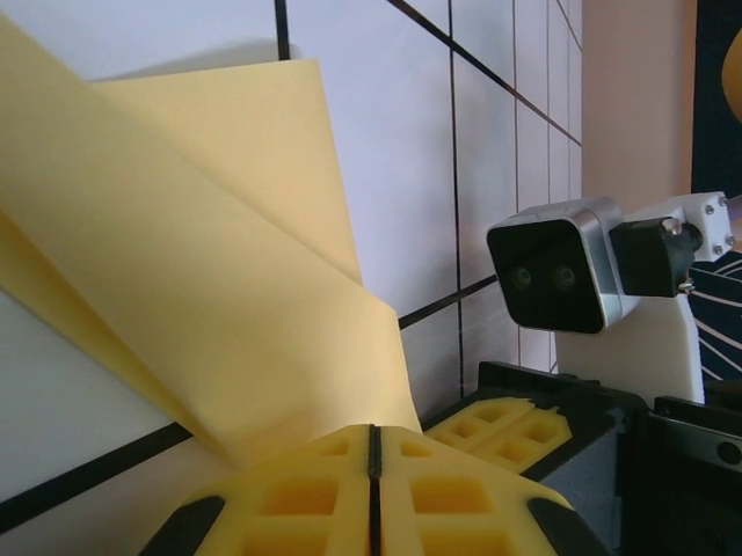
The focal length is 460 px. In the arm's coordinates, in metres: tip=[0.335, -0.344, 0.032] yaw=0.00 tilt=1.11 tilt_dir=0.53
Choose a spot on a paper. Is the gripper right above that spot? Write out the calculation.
Paper: pixel (209, 290)
Going straight down, the gripper lands at: (315, 435)
Error right in the image ≈ -0.026 m
Error up in the image ≈ 0.033 m
Image right, in the arm's axes = (cos(yaw), sin(yaw)) = (cos(0.00), sin(0.00)) = (1.000, 0.000)
Image up, in the arm's axes = (-sin(yaw), cos(yaw)) = (0.000, 1.000)
Move = error right × image right + error up × image up = -0.026 × (1.000, 0.000) + 0.033 × (0.000, 1.000) = (-0.026, 0.033) m
Goal = tip + move = (0.335, -0.344) + (-0.026, 0.033) = (0.309, -0.311) m
Length of the move = √((-0.026)² + 0.033²) = 0.042 m
Lined up (within 0.02 m)? 0.042 ≥ 0.02, so no
